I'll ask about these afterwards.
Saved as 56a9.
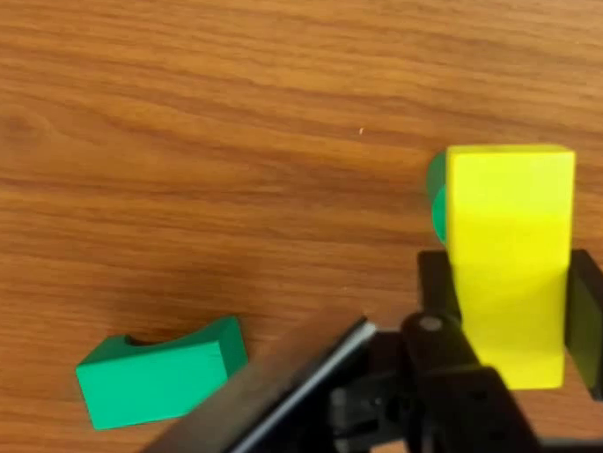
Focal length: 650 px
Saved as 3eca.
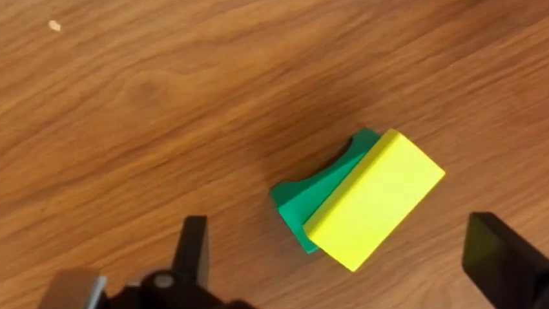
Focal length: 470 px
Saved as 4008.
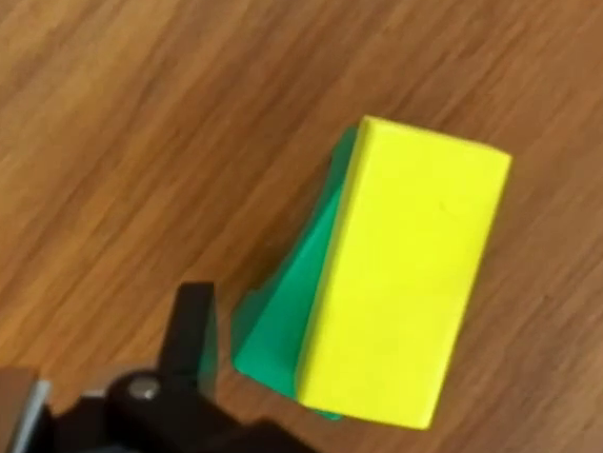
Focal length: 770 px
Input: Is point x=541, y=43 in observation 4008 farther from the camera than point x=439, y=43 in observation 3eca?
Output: No
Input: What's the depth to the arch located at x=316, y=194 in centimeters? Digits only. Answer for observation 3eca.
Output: 22.4
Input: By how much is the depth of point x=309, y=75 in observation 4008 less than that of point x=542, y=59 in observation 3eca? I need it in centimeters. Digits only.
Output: 6.0
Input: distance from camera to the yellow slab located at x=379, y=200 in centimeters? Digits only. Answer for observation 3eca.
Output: 21.2
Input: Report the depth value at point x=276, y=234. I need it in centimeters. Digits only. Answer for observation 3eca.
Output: 25.8
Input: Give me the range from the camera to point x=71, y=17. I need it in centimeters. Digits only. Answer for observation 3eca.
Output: 22.1
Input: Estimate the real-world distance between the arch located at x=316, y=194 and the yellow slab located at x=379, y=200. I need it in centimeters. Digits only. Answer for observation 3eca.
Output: 2.9
